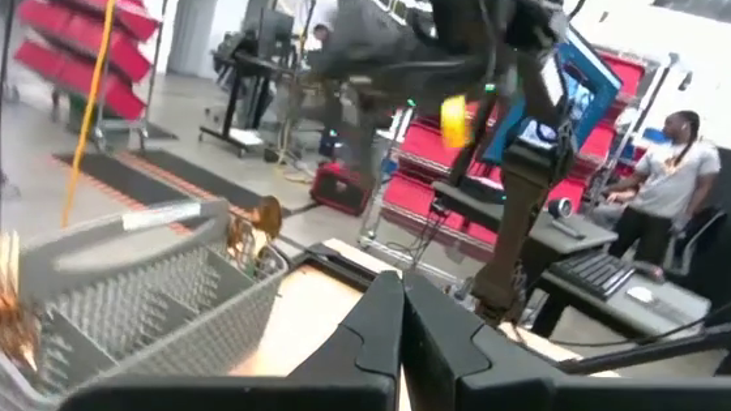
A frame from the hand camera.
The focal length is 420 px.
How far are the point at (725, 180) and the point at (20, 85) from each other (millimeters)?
Looks like 5924mm.
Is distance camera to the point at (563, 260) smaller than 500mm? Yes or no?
no
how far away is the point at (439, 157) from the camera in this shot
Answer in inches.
About 99.9in.
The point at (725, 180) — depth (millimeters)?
Looks like 3565mm.
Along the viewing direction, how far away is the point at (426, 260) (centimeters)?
It's 265.5cm away.
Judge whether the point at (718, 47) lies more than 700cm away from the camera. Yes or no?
no
